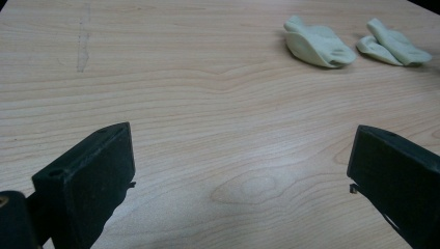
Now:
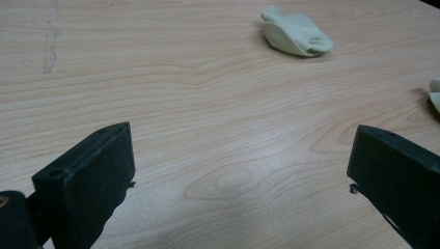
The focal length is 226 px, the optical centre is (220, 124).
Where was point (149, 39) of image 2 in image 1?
[175, 44]
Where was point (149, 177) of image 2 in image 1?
[177, 178]
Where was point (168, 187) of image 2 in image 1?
[195, 188]
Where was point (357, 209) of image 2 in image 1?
[382, 223]
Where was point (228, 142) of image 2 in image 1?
[253, 148]
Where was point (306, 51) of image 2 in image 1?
[329, 62]
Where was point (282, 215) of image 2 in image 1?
[307, 224]
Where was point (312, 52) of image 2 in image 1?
[335, 63]
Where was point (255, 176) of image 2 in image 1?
[280, 184]
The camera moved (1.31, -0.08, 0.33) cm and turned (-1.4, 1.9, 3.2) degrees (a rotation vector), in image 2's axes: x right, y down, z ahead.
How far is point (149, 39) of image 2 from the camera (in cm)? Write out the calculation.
Match in image 1: (175, 44)
Lens distortion: small
With the camera's turn undone = (175, 44) rotated by (1.4, -1.9, -3.2) degrees = (162, 40)
Disparity in x = 162 - 149 = 13 px
Pixels from centre = 162 - 220 = -58 px
Depth = (focal length * move right - pixels from centre * move ahead) / disparity = (226 * 1.31 - (-58) * 0.33) / 13 = (296.06 - (-19.14)) / 13 = 315.2 / 13 = 24.2 cm
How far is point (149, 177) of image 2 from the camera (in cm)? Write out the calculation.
Match in image 1: (177, 178)
Lens distortion: small
With the camera's turn undone = (177, 178) rotated by (1.4, -1.9, -3.2) degrees = (172, 175)
Disparity in x = 172 - 149 = 23 px
Pixels from centre = 172 - 220 = -48 px
Depth = (focal length * move right - pixels from centre * move ahead) / disparity = (226 * 1.31 - (-48) * 0.33) / 23 = (296.06 - (-15.84)) / 23 = 311.9 / 23 = 13.6 cm
